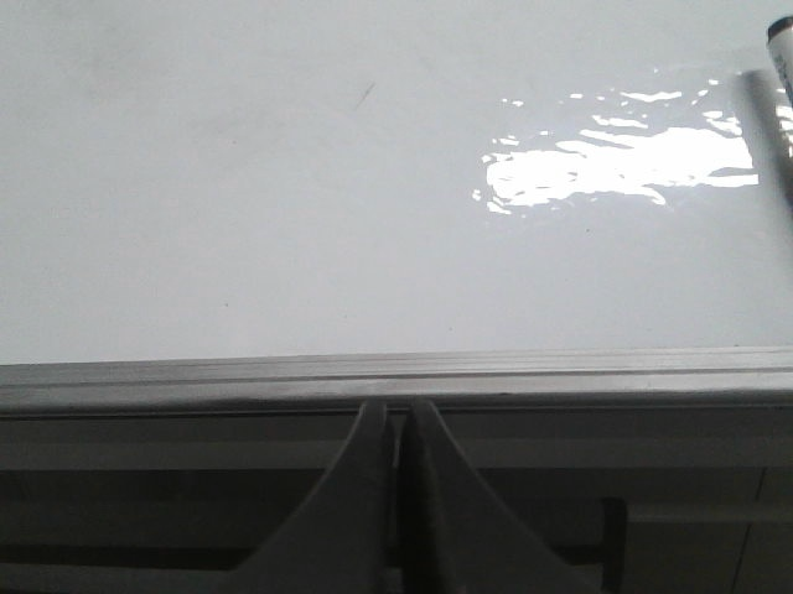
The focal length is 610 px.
Can you tell me the distance from the gripper's fingers to the black cap at (786, 21)? Give it in cm. Round it. Say it as you would aloud.
twenty-six centimetres
